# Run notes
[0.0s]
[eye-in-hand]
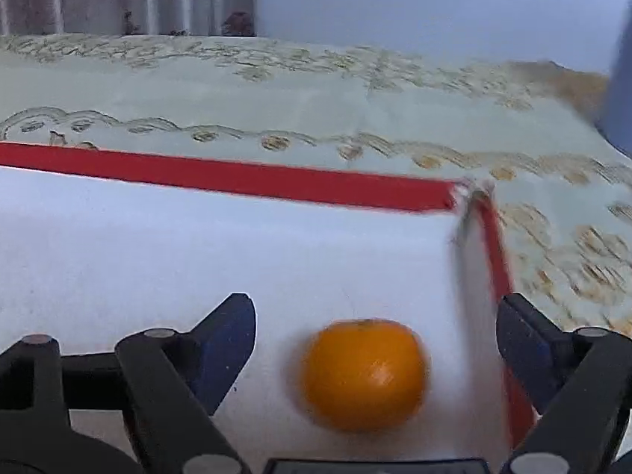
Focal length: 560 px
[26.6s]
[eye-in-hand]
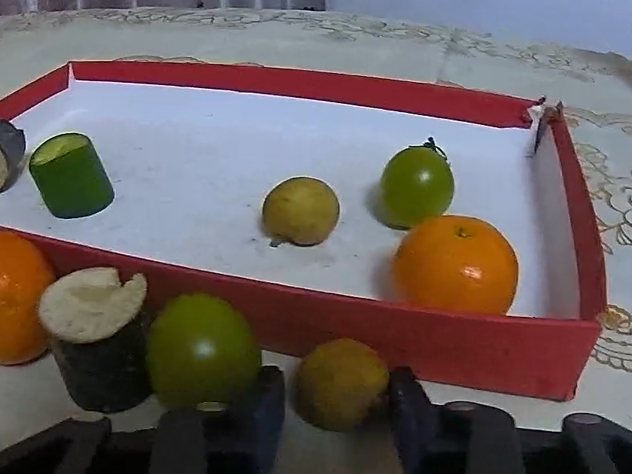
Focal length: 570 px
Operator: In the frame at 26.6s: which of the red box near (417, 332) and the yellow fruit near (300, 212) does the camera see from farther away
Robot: yellow fruit
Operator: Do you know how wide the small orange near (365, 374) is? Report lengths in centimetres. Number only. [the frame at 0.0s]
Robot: 4.5
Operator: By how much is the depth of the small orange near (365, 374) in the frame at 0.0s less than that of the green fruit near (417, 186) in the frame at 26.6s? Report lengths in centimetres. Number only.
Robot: 6.6
